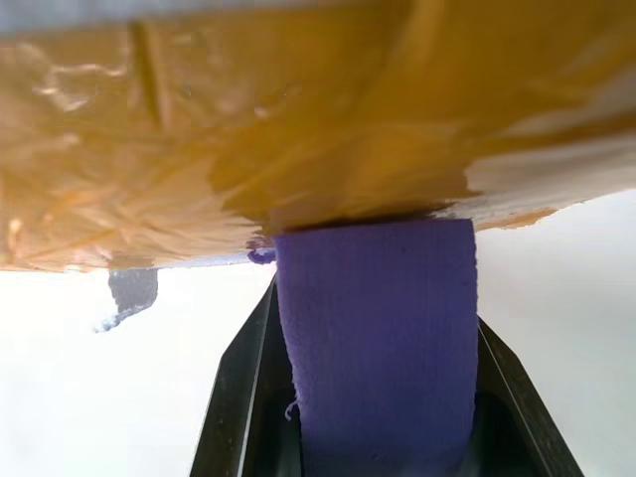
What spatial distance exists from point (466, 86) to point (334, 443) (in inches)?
2.12

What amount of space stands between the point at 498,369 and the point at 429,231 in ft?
0.095

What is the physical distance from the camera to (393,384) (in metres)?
0.059

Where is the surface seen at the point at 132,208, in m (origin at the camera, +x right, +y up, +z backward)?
(-0.023, 0.004, -0.048)

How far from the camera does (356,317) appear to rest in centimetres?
5.8

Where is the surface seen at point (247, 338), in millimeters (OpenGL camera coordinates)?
(-12, -18, -71)

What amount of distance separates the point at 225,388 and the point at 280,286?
20mm

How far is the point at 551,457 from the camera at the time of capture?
57mm

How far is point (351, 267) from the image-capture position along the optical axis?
0.058 m

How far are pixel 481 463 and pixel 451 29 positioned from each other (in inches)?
2.58

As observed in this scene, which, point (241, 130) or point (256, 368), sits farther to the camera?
point (256, 368)

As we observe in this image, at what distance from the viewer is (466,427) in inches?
2.42

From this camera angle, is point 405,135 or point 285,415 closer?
point 405,135

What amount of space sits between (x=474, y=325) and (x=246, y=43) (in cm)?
5.1

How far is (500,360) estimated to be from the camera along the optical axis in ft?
0.225

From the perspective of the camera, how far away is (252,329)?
7.2cm

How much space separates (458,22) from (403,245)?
3.7 centimetres

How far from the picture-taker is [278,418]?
0.061 m

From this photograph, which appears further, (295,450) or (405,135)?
(295,450)

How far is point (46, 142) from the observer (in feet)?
0.111

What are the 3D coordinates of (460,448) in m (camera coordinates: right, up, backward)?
(0.023, -0.033, -0.062)
